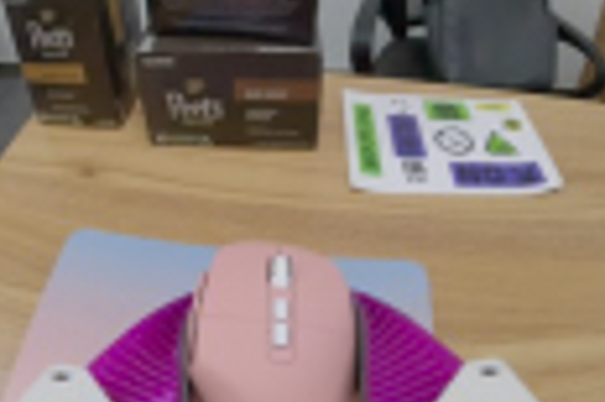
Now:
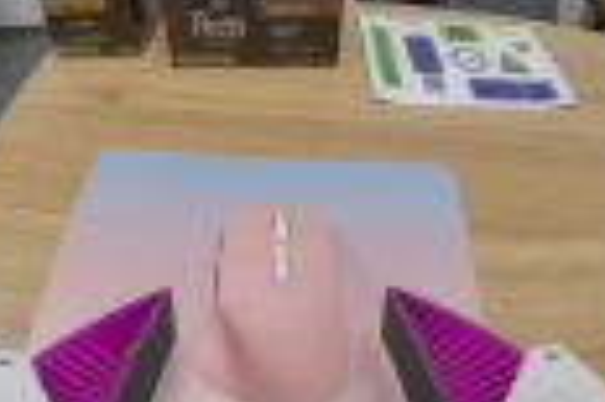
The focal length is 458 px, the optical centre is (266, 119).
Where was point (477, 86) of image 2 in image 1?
[459, 170]
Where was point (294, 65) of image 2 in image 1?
[272, 147]
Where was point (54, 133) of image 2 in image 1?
[31, 205]
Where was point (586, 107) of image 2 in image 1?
[573, 190]
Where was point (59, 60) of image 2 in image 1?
[42, 126]
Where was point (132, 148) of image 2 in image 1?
[104, 230]
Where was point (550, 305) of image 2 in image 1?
out of view
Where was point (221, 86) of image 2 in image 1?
[197, 167]
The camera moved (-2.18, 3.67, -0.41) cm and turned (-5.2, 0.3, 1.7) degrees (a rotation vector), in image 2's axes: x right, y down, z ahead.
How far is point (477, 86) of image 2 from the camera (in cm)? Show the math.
In image 1: (459, 170)
Lens distortion: too large to triangulate
Depth ≈ 38.3 cm
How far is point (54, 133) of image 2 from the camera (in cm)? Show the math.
In image 1: (31, 205)
Lens distortion: too large to triangulate
Depth ≈ 35.7 cm
